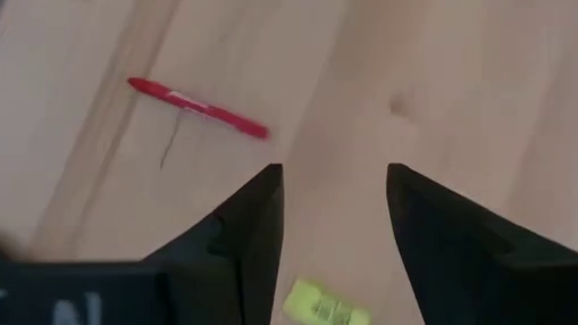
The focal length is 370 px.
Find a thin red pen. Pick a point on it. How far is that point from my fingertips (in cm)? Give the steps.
Where the fingertips would meet: at (333, 182), depth ≈ 10.9 cm
Thin red pen: at (198, 107), depth ≈ 21.5 cm
Ahead = object depth - fingertip depth = 21.5 - 10.9 = 10.6 cm
Right of the fingertips ≈ -6.9 cm
Down from the fingertips ≈ -2.6 cm
Total distance = √(ahead² + right² + down²) = √(10.6² + (-6.9)² + (-2.6)²) = 12.9 cm
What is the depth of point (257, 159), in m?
0.220
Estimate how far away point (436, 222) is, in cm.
7.4
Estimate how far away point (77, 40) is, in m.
0.212
